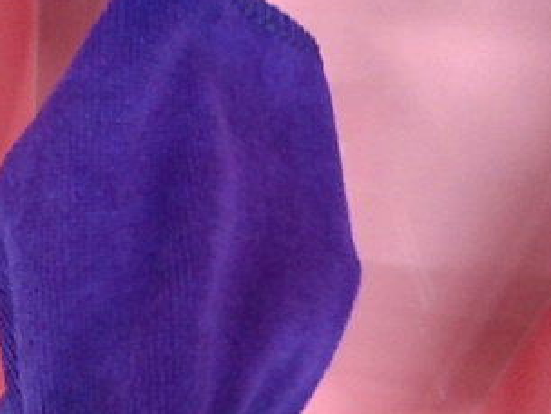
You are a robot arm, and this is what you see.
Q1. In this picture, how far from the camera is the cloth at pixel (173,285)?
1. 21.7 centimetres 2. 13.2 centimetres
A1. 2. 13.2 centimetres

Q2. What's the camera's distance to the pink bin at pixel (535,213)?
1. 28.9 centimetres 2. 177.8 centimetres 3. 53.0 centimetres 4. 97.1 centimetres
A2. 1. 28.9 centimetres

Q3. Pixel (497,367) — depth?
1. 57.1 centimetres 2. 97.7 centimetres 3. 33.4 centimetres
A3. 3. 33.4 centimetres

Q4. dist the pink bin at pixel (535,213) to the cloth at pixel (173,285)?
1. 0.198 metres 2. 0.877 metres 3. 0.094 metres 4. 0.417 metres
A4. 1. 0.198 metres

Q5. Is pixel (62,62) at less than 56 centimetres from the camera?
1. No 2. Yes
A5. 2. Yes

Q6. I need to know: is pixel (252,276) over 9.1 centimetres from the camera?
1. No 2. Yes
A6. 2. Yes

